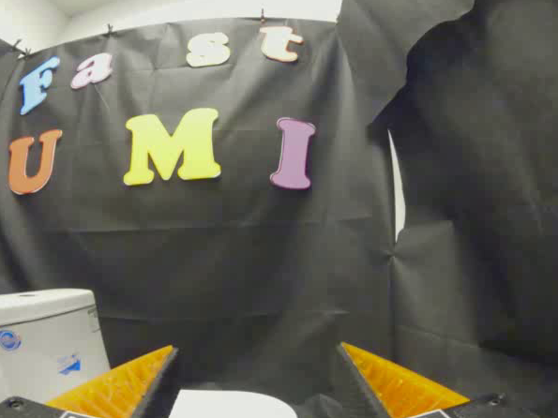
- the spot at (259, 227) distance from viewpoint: 1.182 meters
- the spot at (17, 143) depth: 1.053 meters
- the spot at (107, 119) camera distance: 1.128 meters
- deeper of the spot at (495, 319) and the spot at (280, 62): the spot at (280, 62)
